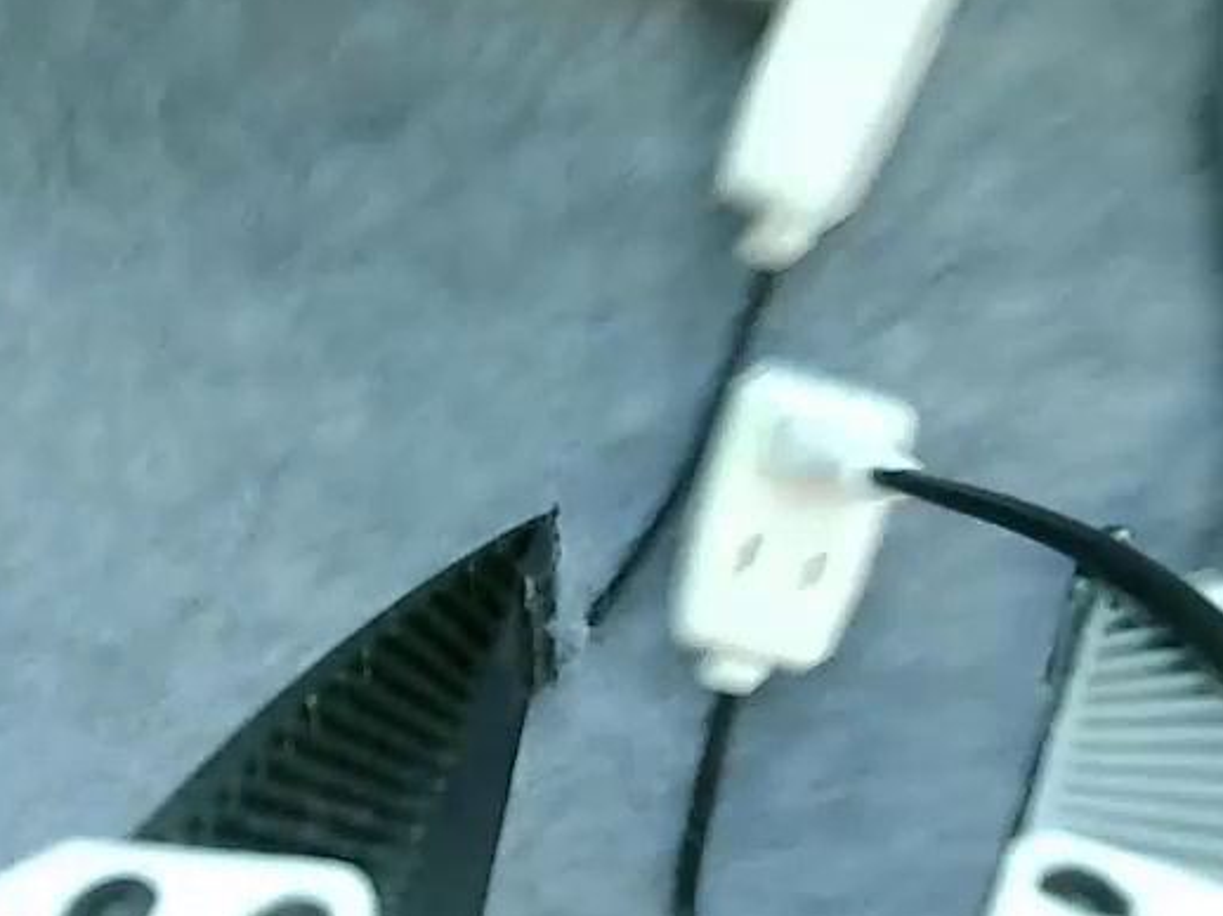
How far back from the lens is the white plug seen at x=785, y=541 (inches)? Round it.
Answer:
8 in
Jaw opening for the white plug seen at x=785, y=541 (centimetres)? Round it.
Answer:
3 cm
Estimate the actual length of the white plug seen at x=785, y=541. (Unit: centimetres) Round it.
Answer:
7 cm
